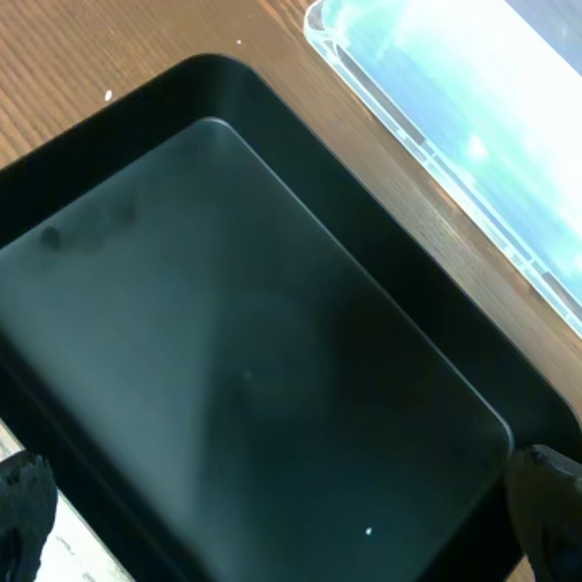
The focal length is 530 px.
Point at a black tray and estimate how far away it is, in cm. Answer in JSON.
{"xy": [210, 332], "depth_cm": 25.8}
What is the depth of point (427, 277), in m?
0.257
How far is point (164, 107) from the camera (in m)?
0.265
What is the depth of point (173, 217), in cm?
27.2
